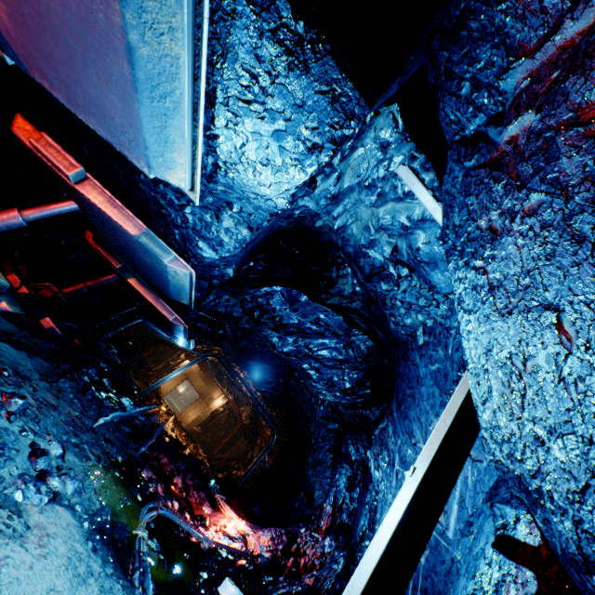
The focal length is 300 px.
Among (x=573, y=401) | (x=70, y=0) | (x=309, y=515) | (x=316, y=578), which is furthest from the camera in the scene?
(x=309, y=515)

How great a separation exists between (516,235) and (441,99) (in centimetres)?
112

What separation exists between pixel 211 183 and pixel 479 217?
203 cm

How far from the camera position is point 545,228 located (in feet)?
3.96

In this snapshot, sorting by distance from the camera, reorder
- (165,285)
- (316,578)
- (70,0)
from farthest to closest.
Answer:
1. (316,578)
2. (165,285)
3. (70,0)

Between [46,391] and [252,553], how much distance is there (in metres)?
4.49

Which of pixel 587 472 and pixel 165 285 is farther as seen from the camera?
pixel 165 285

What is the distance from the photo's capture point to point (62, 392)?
172 inches

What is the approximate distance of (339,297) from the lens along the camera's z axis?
613 cm

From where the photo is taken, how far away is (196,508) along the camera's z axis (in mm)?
6906

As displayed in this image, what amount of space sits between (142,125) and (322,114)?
3.95ft

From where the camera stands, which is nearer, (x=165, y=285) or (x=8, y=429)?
(x=8, y=429)

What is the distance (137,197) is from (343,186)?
2582 mm

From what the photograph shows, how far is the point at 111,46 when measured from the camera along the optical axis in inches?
63.8

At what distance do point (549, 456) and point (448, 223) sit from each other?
4.37 ft

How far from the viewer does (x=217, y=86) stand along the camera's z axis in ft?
5.63

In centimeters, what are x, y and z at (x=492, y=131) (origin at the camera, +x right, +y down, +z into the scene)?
(103, -87, 157)

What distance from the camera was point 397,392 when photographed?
14.0ft

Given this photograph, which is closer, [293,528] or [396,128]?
[396,128]

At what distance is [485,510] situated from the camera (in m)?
2.02

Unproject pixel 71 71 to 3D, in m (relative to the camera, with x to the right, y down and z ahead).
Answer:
(-1.53, -1.53, 2.02)

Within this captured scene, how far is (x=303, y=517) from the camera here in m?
8.74

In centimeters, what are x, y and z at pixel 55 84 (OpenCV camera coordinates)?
(-184, -162, 227)
